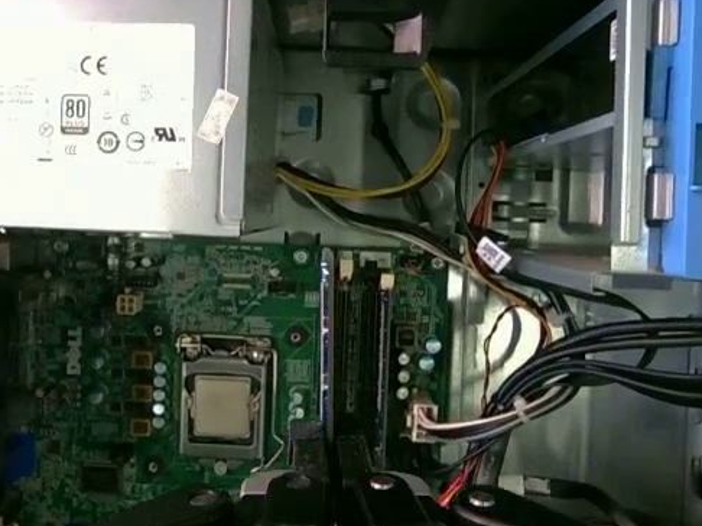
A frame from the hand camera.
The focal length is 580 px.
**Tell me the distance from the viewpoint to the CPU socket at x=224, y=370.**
Its depth is about 30.4 cm.

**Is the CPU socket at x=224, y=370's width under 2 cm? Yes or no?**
No

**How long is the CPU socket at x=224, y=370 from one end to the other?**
6.4 cm or so.

